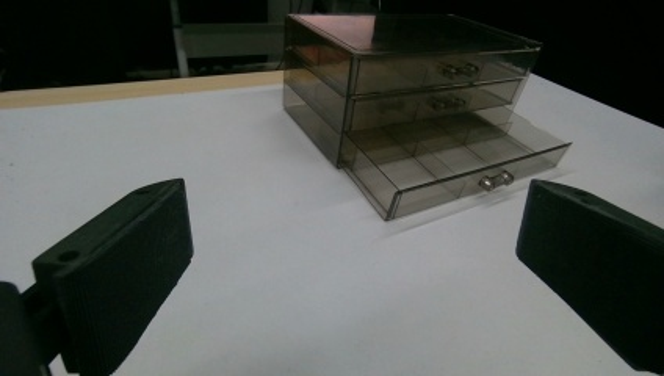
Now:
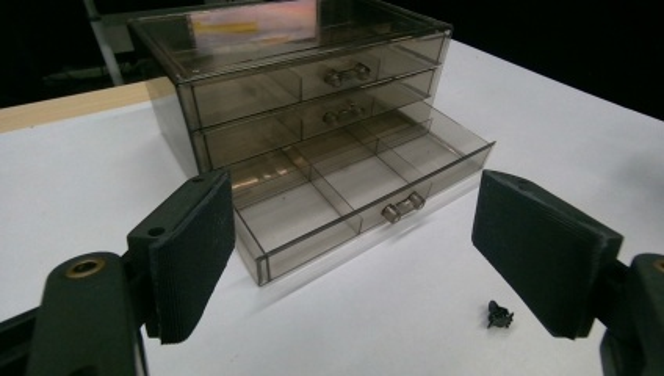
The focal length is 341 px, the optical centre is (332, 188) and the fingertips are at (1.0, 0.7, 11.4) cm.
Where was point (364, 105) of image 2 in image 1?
[465, 99]
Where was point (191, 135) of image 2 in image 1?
[347, 99]
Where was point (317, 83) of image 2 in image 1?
[436, 74]
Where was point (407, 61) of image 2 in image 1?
[501, 69]
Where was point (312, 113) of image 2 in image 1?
[426, 99]
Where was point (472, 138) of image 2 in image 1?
[549, 140]
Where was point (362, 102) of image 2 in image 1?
[463, 97]
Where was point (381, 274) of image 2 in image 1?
[480, 227]
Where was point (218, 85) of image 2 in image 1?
[374, 62]
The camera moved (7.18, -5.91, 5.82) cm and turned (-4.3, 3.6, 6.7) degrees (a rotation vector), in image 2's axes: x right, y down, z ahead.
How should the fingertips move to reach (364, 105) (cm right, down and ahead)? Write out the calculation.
Same point in image 1: (465, 99)
Lens distortion: small
Corrected for the turn = (465, 99) rotated by (4.3, -3.6, -6.7) degrees = (431, 59)
Shift in x = 431 - 364 = 67 px
Pixels from centre = 431 - 332 = 99 px
Depth = (focal length × move right - pixels from centre × move ahead) / shift = (341 × 7.18 - 99 × 5.82) / 67 = (2448.38 - 576.18) / 67 = 1872.2 / 67 = 27.9 cm
Right of the camera = (x - centre x) × depth / focal length = (364 - 332) × 27.9 / 341 = 2.6 cm
Down from the camera = (y - centre y) × depth / focal length = (105 - 188) × 27.9 / 341 = -6.8 cm
From the fingertips = (right, down, depth) - fingertips = (2.6, -6.8, 27.9) - (1.0, 0.7, 11.4) = (1.6, -7.5, 16.5) cm
If I closed now, would that point be between the fingertips? no
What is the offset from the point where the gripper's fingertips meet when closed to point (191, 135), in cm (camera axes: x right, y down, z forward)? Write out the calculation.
Same point in image 1: (347, 99)
Lens distortion: small
Corrected for the turn = (347, 99) rotated by (4.3, -3.6, -6.7) degrees = (313, 71)
Shift in x = 313 - 191 = 122 px
Pixels from centre = 313 - 332 = -19 px
Depth = (focal length × move right - pixels from centre × move ahead) / shift = (341 × 7.18 - (-19) × 5.82) / 122 = (2448.38 - (-110.58)) / 122 = 2558.96 / 122 = 21.0 cm
Right of the camera = (x - centre x) × depth / focal length = (191 - 332) × 21.0 / 341 = -8.7 cm
Down from the camera = (y - centre y) × depth / focal length = (135 - 188) × 21.0 / 341 = -3.3 cm
From the fingertips = (right, down, depth) - fingertips = (-8.7, -3.3, 21.0) - (1.0, 0.7, 11.4) = (-9.7, -4.0, 9.6) cm
If I closed now, would that point be between the fingertips? no
